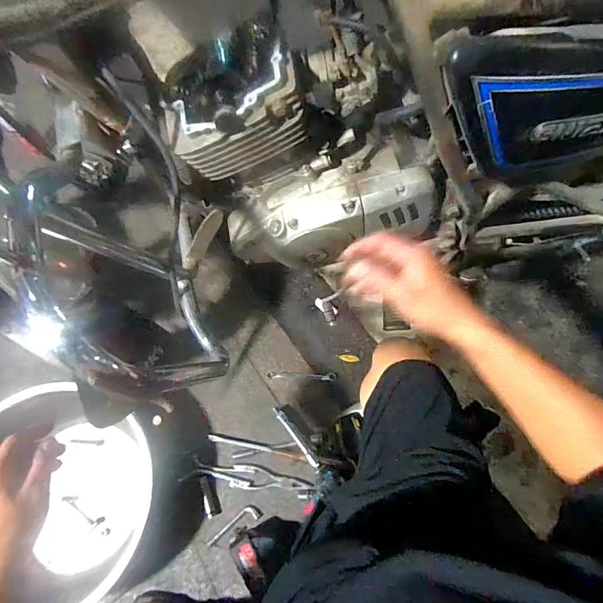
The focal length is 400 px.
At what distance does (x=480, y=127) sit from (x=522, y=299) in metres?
0.68

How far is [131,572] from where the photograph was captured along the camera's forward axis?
0.76m

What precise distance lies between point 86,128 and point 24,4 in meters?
0.13

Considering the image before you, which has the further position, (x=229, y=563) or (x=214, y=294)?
(x=214, y=294)

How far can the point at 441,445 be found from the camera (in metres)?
0.57

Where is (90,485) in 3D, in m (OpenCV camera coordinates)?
(-0.461, 0.402, 0.870)

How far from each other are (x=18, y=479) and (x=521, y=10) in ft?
2.10

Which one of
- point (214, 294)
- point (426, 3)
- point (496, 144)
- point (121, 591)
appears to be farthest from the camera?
point (214, 294)

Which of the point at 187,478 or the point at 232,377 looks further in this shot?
the point at 232,377

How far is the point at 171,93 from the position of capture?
1.536ft

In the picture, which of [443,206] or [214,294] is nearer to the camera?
[443,206]

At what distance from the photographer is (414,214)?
0.58 metres

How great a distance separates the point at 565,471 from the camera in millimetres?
384

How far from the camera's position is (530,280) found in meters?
0.95

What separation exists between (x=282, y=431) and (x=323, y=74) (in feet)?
2.22

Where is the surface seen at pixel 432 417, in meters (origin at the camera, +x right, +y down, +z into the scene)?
(0.198, 0.175, 0.603)

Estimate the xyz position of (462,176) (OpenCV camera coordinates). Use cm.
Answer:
(20.2, -15.7, 49.9)

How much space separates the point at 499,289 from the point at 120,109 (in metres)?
0.90

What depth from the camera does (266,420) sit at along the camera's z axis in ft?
2.87

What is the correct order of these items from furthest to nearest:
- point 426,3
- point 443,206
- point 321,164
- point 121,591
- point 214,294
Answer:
point 214,294 > point 121,591 > point 443,206 > point 321,164 > point 426,3

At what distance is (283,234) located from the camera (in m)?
0.56

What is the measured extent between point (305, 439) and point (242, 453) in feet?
0.46

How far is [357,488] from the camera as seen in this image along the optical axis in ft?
1.87
